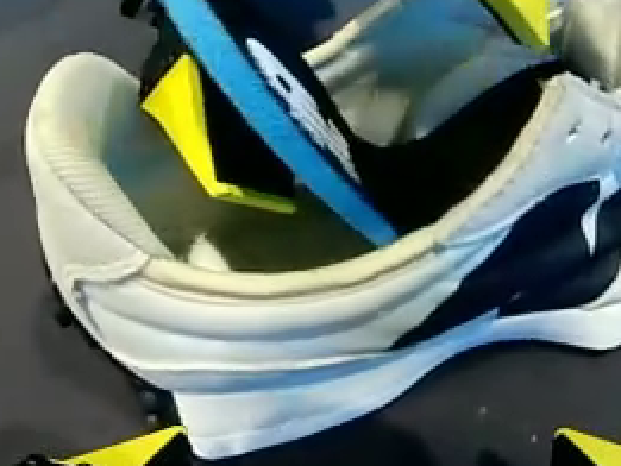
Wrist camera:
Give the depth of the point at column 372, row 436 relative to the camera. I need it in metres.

It's roughly 0.164 metres from the lens.

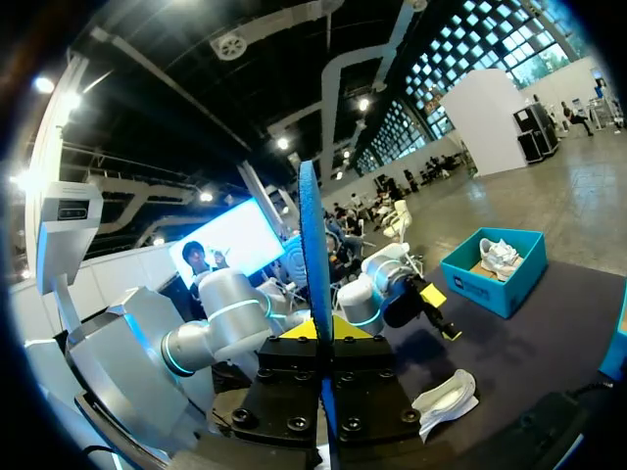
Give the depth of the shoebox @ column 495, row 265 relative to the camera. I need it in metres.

It's roughly 0.600 metres from the lens.

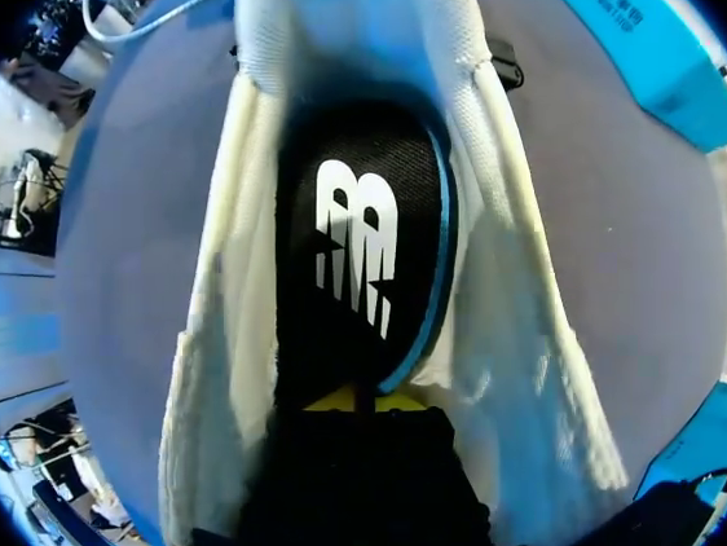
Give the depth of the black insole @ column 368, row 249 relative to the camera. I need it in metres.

It's roughly 0.098 metres from the lens.

